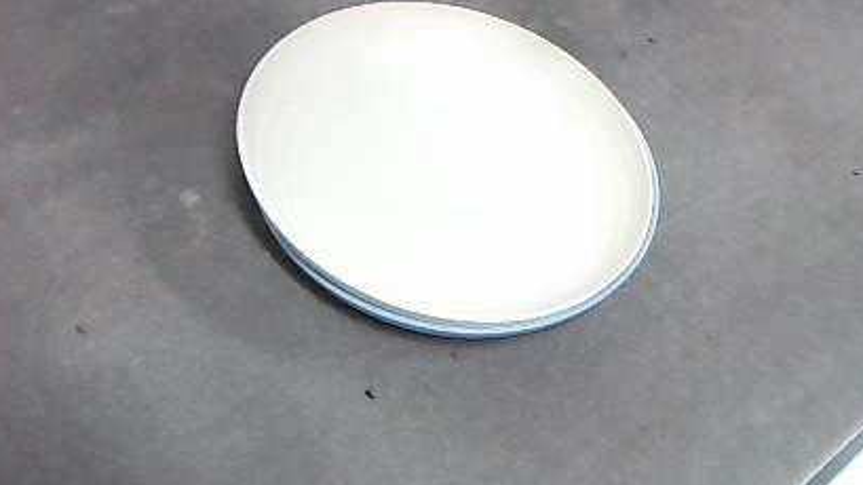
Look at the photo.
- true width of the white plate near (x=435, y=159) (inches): 8.0
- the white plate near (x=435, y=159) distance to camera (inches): 19.3
